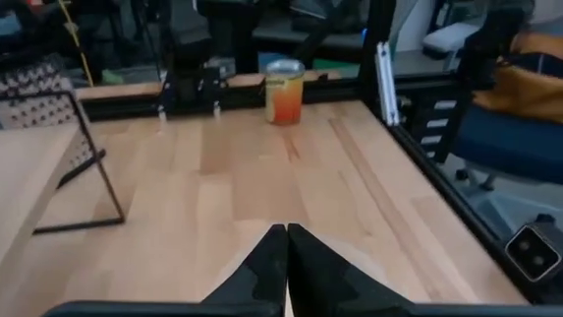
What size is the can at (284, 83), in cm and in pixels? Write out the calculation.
Actual size ~ 11.3 cm
Edge pixels: (281, 124), (286, 59)
Size in pixels = sqrt((286 - 281)**2 + (124 - 59)**2) = 65 px
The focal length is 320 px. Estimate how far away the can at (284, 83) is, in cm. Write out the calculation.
Depth = focal length * actual size / size in pixels = 320 * 11.3 / 65 = 55.6 cm
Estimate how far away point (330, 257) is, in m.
0.08
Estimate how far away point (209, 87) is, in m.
0.63
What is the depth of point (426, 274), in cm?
33.7
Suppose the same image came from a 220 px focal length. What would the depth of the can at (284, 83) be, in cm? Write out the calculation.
Depth = focal length * actual size / size in pixels = 220 * 11.3 / 65 = 38.2 cm
